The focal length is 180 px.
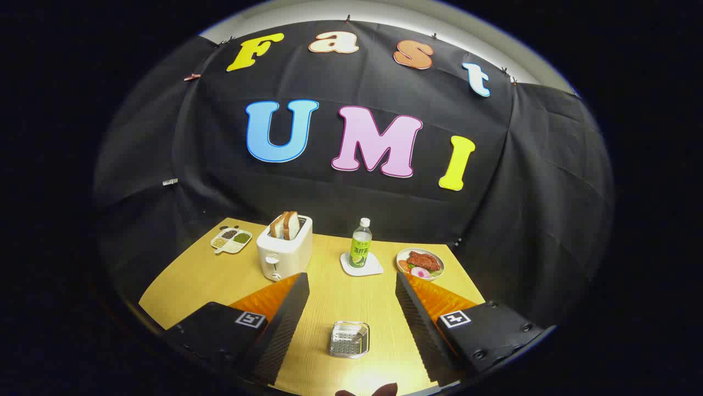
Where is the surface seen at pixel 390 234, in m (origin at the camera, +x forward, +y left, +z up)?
(0.850, -0.164, -0.162)

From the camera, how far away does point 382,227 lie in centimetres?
83.3

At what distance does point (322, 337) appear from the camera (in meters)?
0.31

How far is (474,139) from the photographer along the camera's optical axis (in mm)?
660

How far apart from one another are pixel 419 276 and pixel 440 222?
390 mm

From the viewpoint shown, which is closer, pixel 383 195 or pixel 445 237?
pixel 383 195

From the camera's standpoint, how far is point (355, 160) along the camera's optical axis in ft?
2.28

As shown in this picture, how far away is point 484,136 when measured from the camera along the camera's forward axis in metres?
0.65

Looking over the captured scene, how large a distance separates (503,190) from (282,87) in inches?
45.64

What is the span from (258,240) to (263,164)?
16.48 inches

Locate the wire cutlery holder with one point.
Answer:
[349,339]

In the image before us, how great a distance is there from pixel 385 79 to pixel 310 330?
0.98m

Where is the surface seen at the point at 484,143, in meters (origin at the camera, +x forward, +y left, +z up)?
(0.666, -0.622, 0.343)

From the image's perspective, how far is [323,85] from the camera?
549mm

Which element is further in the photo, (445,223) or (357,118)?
(445,223)

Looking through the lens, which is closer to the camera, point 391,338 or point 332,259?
point 391,338

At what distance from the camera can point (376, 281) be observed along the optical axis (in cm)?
54.3

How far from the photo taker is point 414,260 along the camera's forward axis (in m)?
0.64
